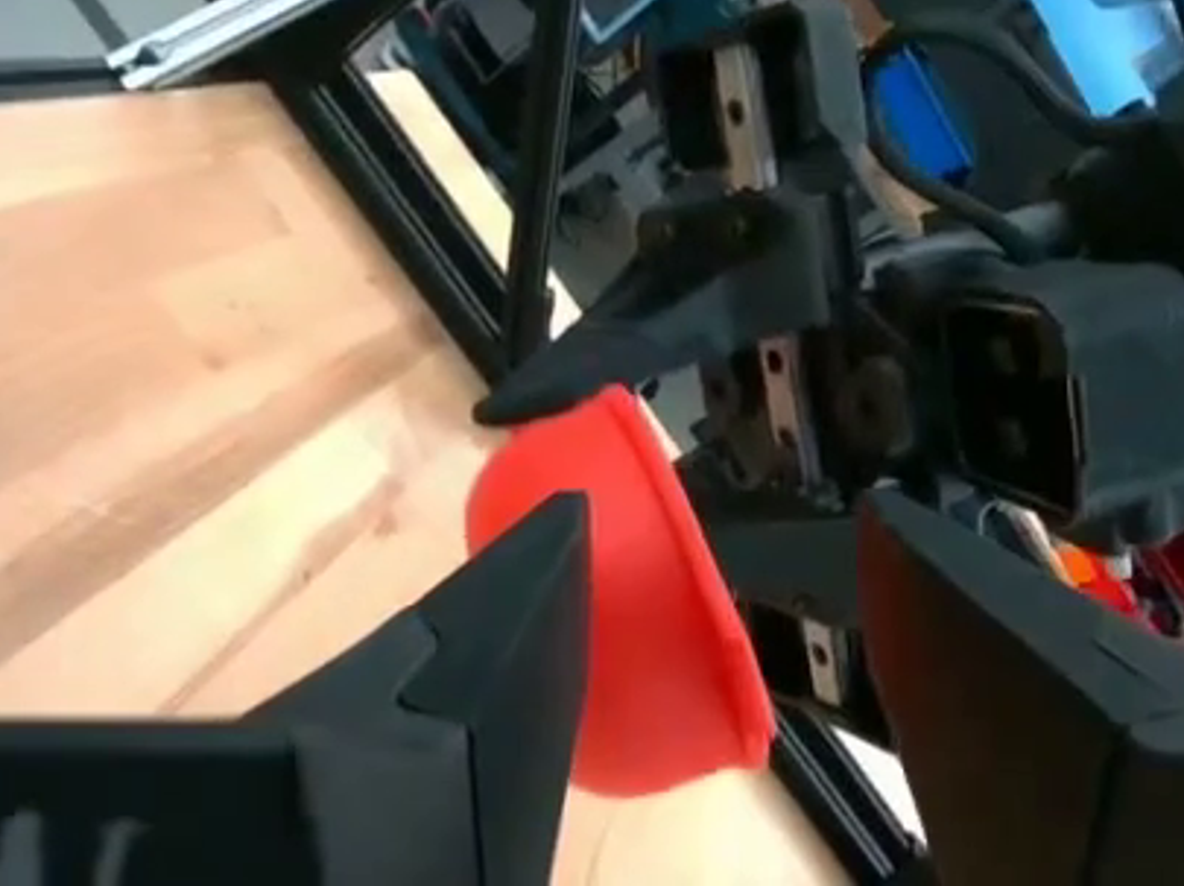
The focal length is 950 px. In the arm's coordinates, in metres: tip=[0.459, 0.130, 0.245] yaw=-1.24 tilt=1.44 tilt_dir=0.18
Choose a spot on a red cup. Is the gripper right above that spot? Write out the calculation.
Red cup: at (676, 709)
Going straight down, the gripper lands: below the picture
Error right in the picture ≈ 0.032 m
Error up in the picture ≈ 0.010 m
Picture right, in the arm's axes = (cos(yaw), sin(yaw)) = (cos(-1.24), sin(-1.24)) = (0.325, -0.946)
Picture up, in the arm's axes = (-sin(yaw), cos(yaw)) = (0.946, 0.325)
Move = error right * picture right + error up * picture up = 0.032 * (0.325, -0.946) + 0.010 * (0.946, 0.325) = (0.020, -0.027) m
Goal = tip + move = (0.459, 0.130) + (0.020, -0.027) = (0.479, 0.103) m
Distance to move = sqrt(0.020^2 + (-0.027)^2) = 0.034 m
Lined up (within 0.02 m)? 0.034 >= 0.02, so no
